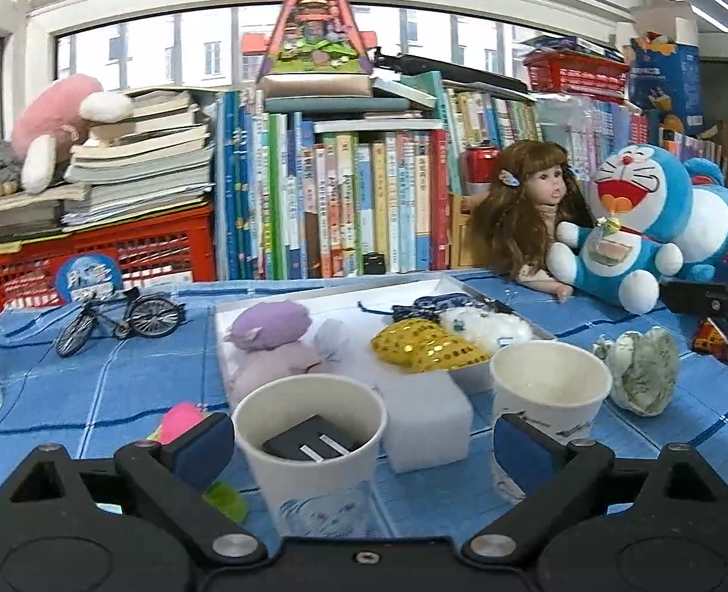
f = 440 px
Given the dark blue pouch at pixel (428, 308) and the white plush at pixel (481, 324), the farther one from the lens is the dark blue pouch.
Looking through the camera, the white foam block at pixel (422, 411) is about 0.28 m away.
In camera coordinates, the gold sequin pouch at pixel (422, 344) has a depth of 0.39 m.
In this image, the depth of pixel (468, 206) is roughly 0.70 m.
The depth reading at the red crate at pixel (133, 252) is 0.54 m.
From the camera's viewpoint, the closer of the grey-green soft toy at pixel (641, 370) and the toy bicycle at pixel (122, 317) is the grey-green soft toy.
